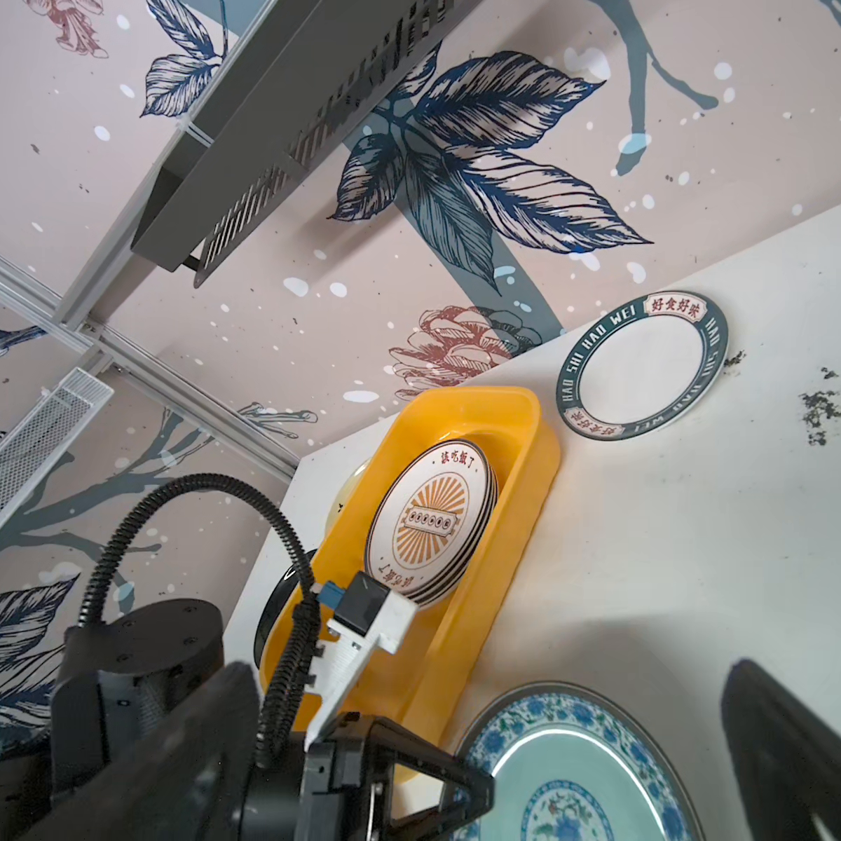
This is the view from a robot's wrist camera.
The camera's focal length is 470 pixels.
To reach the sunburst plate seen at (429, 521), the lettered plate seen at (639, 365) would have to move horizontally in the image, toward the left.
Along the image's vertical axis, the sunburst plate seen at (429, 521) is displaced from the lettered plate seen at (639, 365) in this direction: down.
